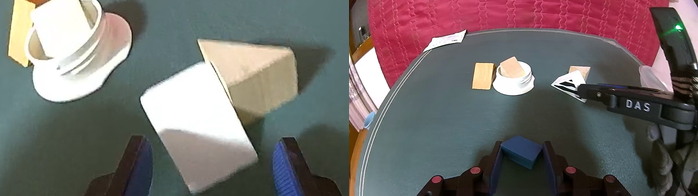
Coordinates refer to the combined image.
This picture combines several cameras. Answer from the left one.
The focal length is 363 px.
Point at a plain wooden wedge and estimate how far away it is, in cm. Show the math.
Pixel: (256, 74)
Opposite edges: (223, 83), (284, 46)
Size in the image = √((284 - 223)² + (83 - 46)²) = 71 px
True size ≈ 2.6 cm
Distance from the camera = focal length · true size / size in the image = 363 · 2.6 / 71 = 13.3 cm
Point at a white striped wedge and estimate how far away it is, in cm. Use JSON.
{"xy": [201, 130], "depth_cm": 13.1}
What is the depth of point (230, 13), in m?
0.196
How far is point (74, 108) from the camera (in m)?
0.176
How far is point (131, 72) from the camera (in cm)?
18.4
